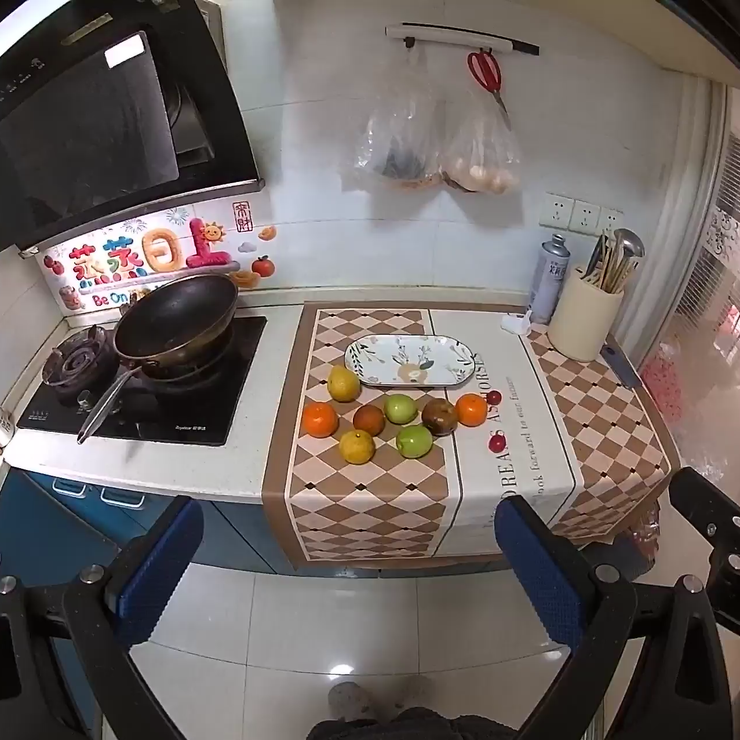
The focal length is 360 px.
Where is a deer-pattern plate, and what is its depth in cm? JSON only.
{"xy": [381, 359], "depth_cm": 76.4}
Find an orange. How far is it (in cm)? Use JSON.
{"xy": [320, 419], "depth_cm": 62.4}
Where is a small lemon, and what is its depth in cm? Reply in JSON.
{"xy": [356, 445], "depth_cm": 58.0}
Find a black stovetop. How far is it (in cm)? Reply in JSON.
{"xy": [194, 416], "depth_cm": 68.1}
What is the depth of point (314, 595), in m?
1.117
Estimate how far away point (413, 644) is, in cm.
97.7
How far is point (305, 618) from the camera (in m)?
1.060
